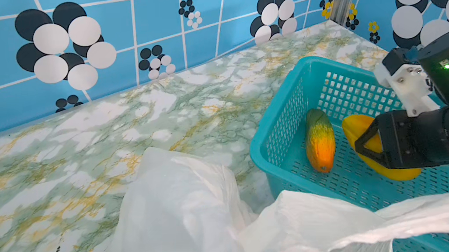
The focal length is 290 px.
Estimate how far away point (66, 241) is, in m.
0.39
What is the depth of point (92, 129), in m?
0.53
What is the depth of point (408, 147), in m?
0.35
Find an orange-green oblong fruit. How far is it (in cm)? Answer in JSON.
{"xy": [319, 127], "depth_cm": 47.2}
